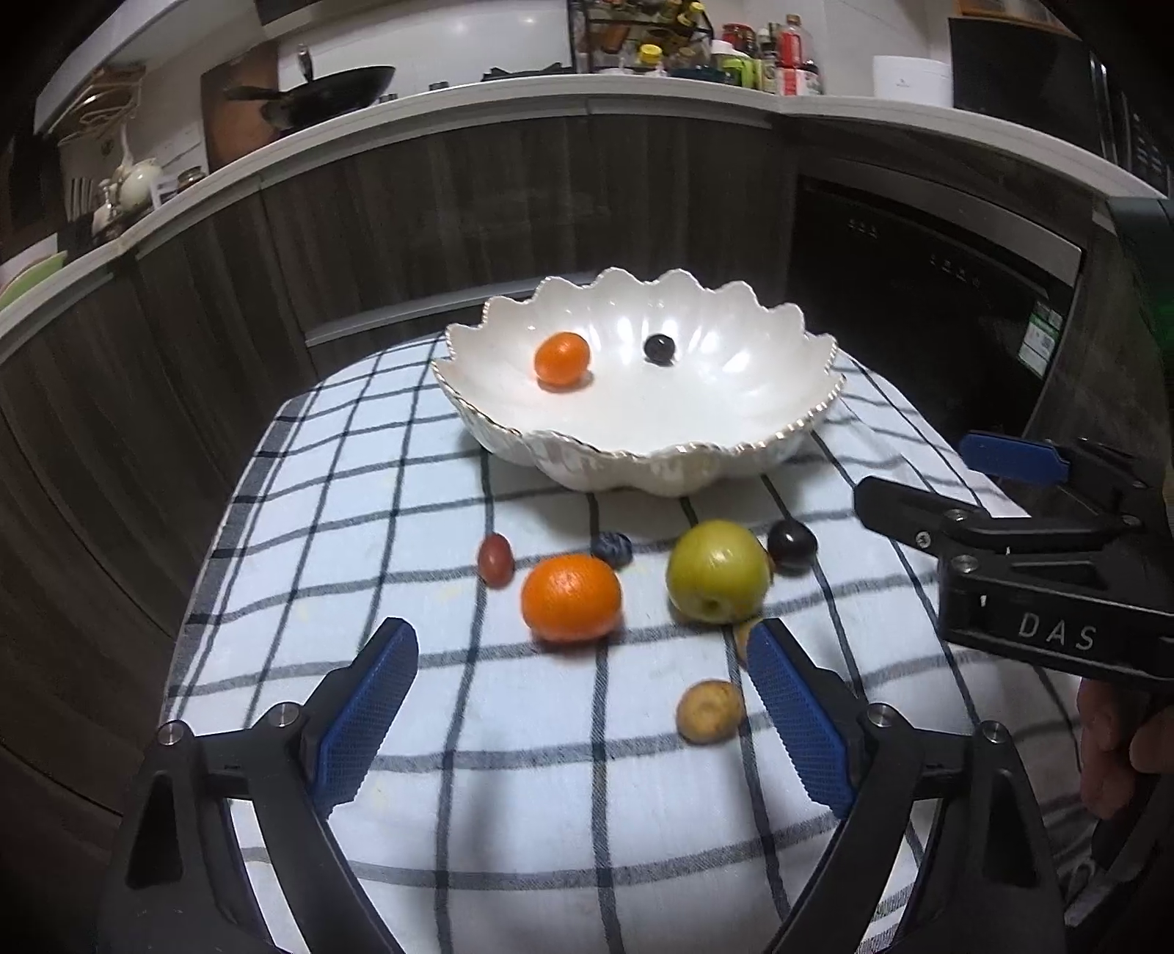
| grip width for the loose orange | 0.044 m |
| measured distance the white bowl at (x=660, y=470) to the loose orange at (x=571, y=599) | 0.073 m |
